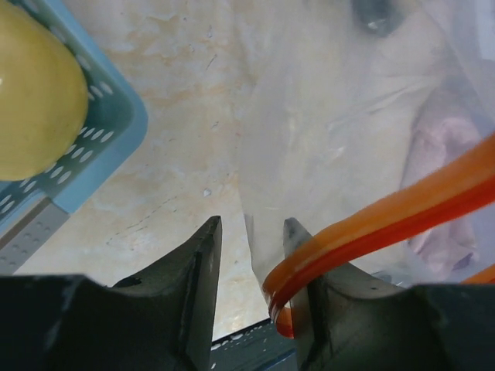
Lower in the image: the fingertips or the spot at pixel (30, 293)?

the spot at pixel (30, 293)

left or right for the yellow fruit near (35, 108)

left

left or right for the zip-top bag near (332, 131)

right

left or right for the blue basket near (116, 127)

left

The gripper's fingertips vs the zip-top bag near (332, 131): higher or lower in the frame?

lower

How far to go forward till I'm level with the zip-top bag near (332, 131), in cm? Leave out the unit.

24.2

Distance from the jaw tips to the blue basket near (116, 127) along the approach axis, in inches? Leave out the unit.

1.8

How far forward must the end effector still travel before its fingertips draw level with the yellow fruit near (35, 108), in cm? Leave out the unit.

1.5

